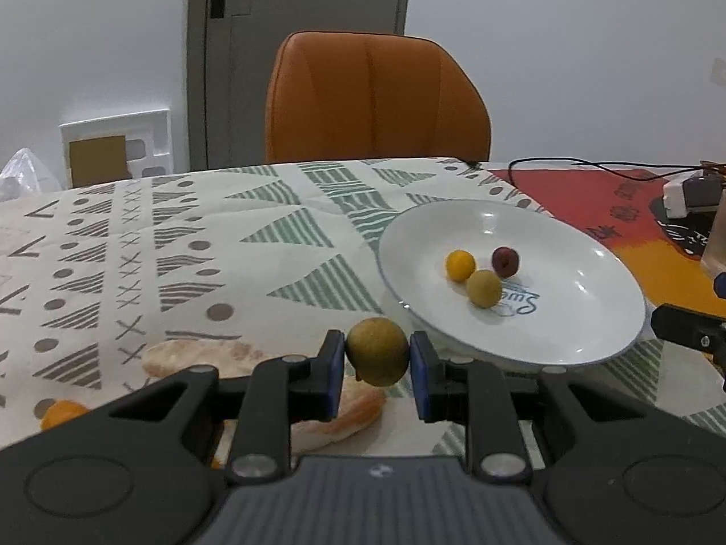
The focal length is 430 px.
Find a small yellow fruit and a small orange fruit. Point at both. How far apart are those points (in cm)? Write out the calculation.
Small yellow fruit: at (483, 287), depth: about 29.1 cm
Small orange fruit: at (61, 409), depth: about 14.4 cm
Offset across the image: about 22.4 cm
Depth offset = 29.1 - 14.4 = 14.7 cm
Distance = sqrt(offset across the image^2 + depth offset^2) = sqrt(22.4^2 + 14.7^2) = 26.8 cm
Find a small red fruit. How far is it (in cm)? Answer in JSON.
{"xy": [505, 259], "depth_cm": 32.9}
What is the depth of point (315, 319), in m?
0.27
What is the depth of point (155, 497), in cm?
4.7
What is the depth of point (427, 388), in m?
0.10
